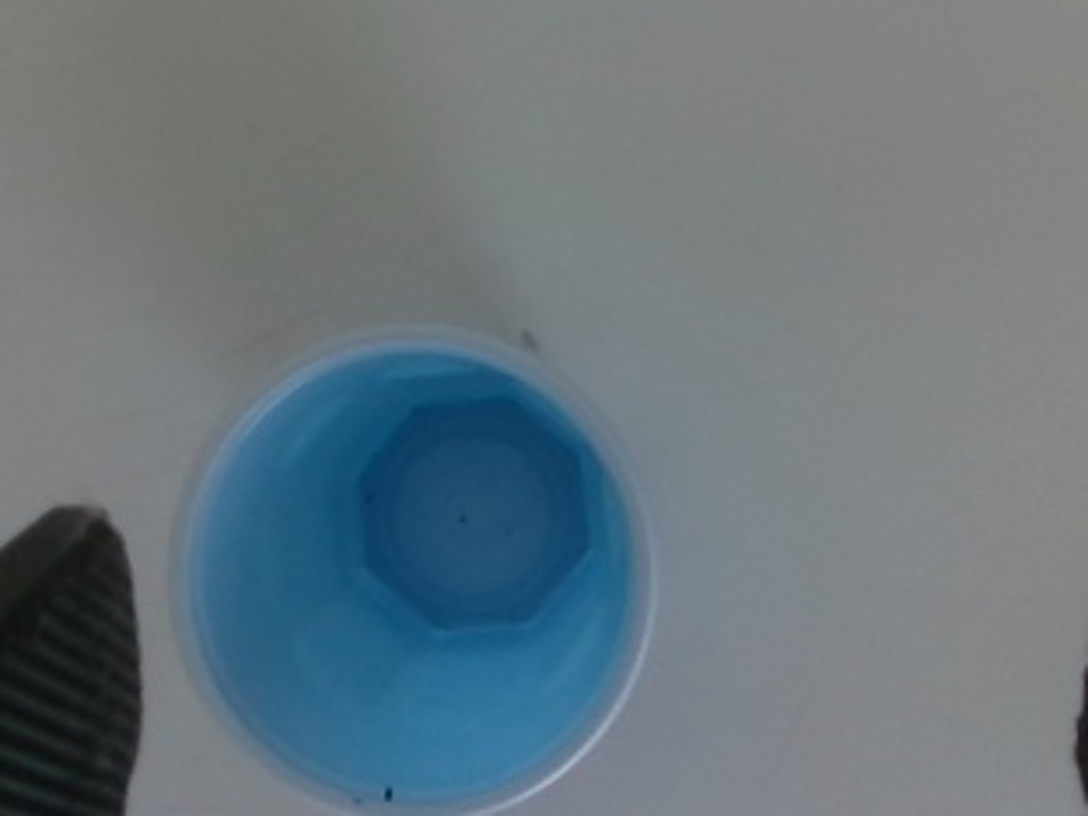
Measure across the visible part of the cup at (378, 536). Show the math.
Physical span ≈ 7.6 cm
Edge pixels: (251, 409), (585, 744)
Apparent span = √((585 − 251)² + (744 − 409)²) = 473 px
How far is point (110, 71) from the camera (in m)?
0.335
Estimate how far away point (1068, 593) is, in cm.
30.5
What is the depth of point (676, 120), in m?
0.322
